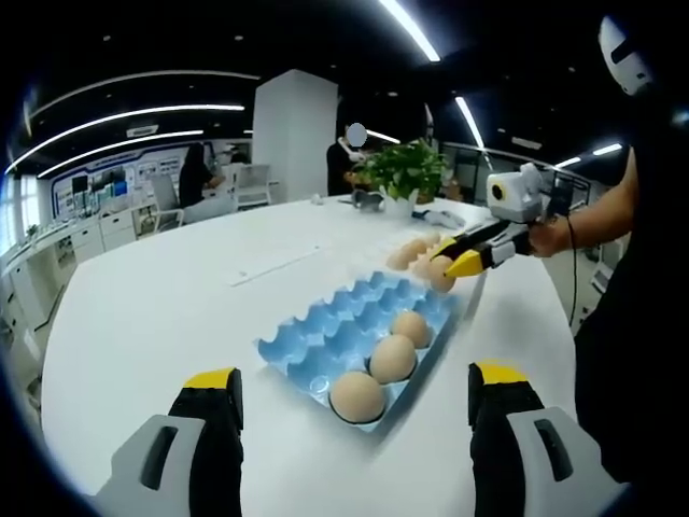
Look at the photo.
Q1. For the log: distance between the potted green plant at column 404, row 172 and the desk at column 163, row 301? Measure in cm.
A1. About 81.2cm apart.

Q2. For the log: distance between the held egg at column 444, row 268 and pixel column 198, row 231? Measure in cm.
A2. About 77.1cm apart.

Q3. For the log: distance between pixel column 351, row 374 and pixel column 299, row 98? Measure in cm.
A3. About 370.5cm apart.

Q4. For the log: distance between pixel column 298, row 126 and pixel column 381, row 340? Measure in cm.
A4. About 350.7cm apart.

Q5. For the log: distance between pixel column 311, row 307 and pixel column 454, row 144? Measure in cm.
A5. About 604.5cm apart.

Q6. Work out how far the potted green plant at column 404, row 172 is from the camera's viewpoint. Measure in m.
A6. Roughly 0.775m.

